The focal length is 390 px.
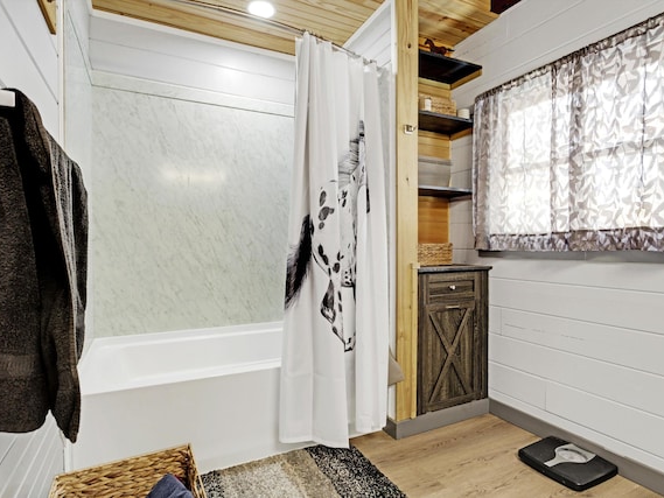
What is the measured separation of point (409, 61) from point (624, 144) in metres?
1.18

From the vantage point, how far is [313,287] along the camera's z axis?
195cm

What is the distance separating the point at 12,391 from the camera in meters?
0.75

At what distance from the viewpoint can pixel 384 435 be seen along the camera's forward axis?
233 cm

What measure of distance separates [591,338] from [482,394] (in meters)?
0.81

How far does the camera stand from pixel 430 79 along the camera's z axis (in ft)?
9.55

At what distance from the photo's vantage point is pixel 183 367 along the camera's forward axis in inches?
99.6

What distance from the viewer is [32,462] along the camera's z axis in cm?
107

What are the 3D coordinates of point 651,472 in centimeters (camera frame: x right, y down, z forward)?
(147, 103, 181)

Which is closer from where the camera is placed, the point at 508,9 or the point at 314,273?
the point at 314,273

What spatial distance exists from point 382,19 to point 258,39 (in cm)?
91

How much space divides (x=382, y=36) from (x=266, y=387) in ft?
6.98

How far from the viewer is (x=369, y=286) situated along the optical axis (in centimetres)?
211

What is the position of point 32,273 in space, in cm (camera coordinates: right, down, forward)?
(-61, 5, 79)

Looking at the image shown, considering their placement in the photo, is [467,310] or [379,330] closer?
[379,330]

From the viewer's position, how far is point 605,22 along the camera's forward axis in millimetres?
1992

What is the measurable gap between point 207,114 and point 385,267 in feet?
5.33

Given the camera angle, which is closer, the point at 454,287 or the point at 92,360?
the point at 92,360

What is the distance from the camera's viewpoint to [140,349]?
2.40 metres

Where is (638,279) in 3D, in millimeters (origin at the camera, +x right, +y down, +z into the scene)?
(1454, 144, 1869)

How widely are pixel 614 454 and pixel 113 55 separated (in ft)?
11.7
